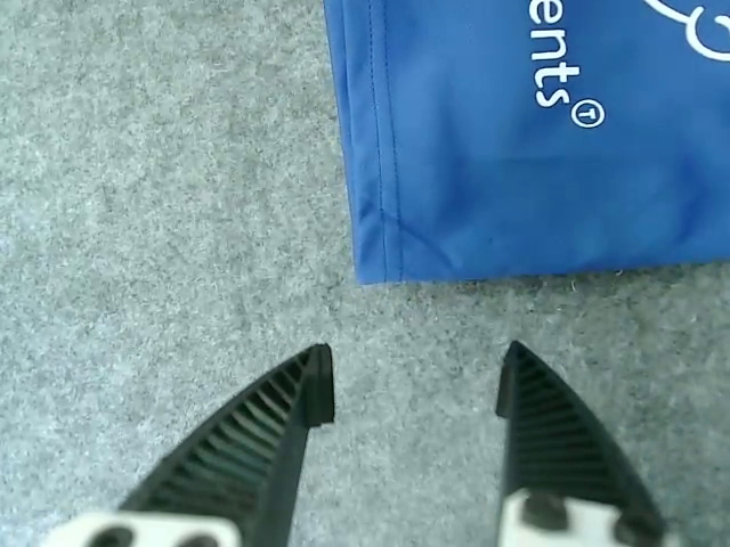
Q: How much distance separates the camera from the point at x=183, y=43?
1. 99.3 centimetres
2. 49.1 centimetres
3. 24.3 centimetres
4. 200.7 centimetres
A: 3.
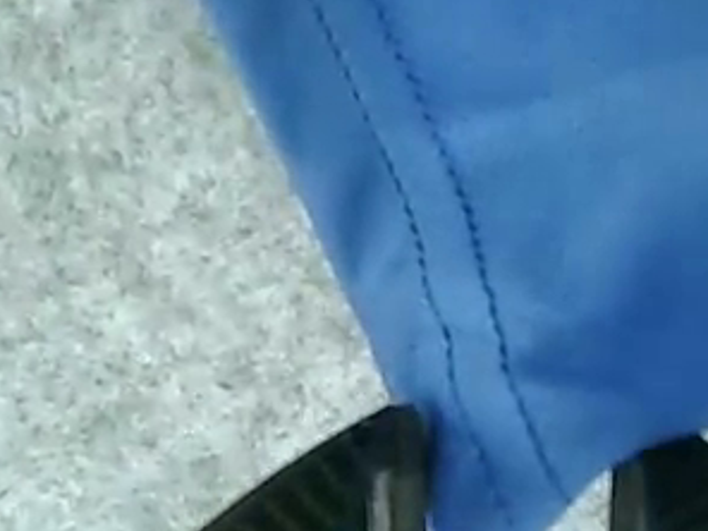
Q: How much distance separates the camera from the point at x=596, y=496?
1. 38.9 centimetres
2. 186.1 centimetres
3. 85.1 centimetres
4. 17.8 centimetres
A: 4.
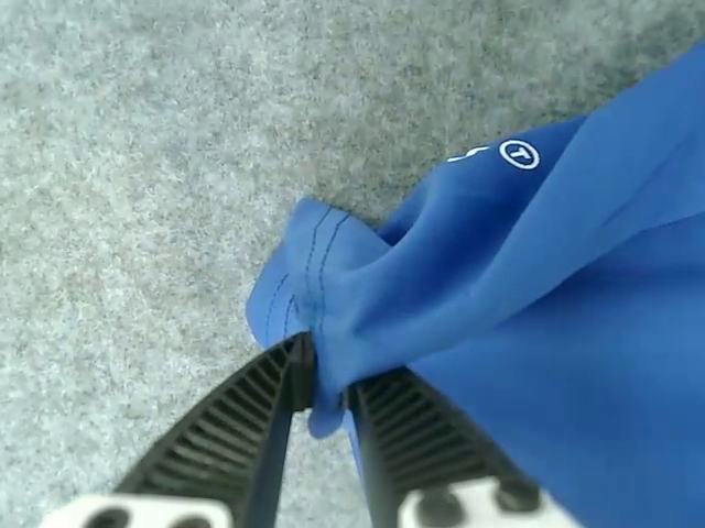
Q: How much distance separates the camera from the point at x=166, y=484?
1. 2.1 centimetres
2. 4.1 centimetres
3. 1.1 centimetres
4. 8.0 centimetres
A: 4.
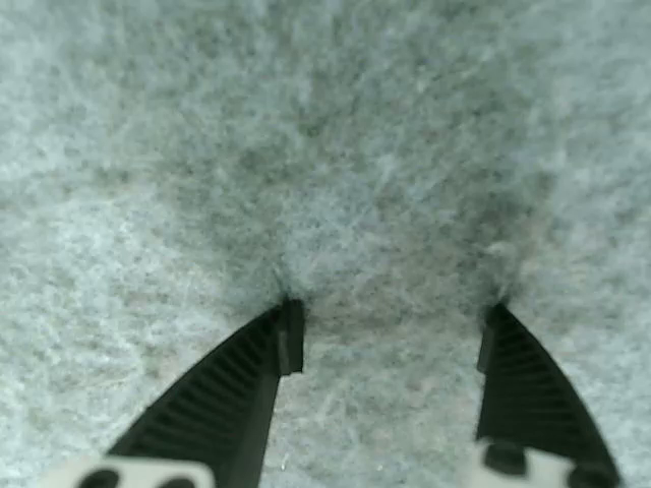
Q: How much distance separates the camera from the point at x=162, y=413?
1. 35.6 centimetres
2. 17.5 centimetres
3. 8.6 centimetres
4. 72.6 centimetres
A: 3.
